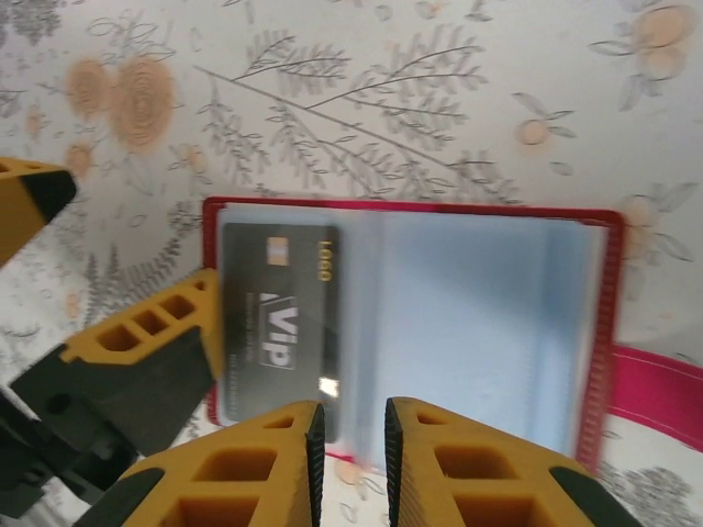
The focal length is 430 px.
Query: What distance separates the dark card @ 280,318 from the camera?
a. 20.2 in b. 11.8 in c. 34.6 in d. 6.9 in
Result: d
Query: Is the gap between the camera and the point at 67,29 smaller than 20 in?
a. No b. Yes
Result: b
Query: What's the distance from my viewpoint to the point at 546,35?
a. 2.5 in b. 5.3 in
Result: b
